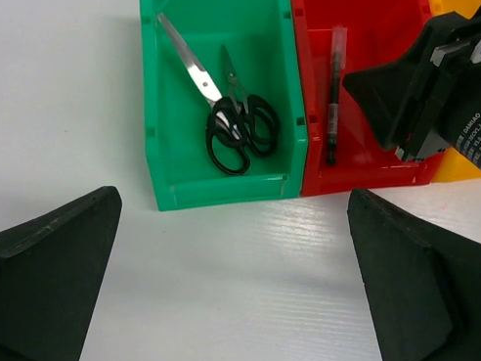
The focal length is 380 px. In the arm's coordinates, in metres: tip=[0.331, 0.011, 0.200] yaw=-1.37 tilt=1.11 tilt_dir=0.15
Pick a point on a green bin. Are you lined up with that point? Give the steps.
Green bin: pixel (215, 192)
Going straight down, the gripper lands at: (219, 221)
Error right in the image ~ -0.004 m
Error up in the image ~ 0.021 m
Image right, in the arm's axes = (cos(yaw), sin(yaw)) = (cos(-1.37), sin(-1.37)) = (0.199, -0.980)
Image up, in the arm's axes = (-sin(yaw), cos(yaw)) = (0.980, 0.199)
Move = error right * image right + error up * image up = -0.004 * (0.199, -0.980) + 0.021 * (0.980, 0.199) = (0.020, 0.008) m
New position = tip + move = (0.331, 0.011) + (0.020, 0.008) = (0.351, 0.019) m
Length of the move = sqrt(0.020**2 + 0.008**2) = 0.022 m
Lined up (within 0.02 m)? 0.022 >= 0.02, so no
